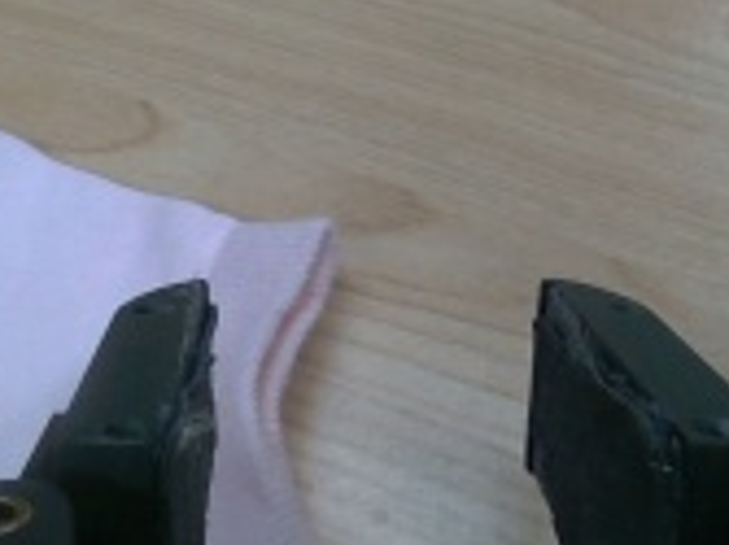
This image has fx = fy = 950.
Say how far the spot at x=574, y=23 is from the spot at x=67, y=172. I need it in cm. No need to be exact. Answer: 9
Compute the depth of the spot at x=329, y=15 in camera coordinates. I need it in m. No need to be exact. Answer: 0.17
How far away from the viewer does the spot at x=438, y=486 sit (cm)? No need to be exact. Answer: 13
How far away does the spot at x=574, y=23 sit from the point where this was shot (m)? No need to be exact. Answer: 0.17
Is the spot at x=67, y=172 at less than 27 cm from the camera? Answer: Yes
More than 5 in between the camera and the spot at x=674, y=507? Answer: No
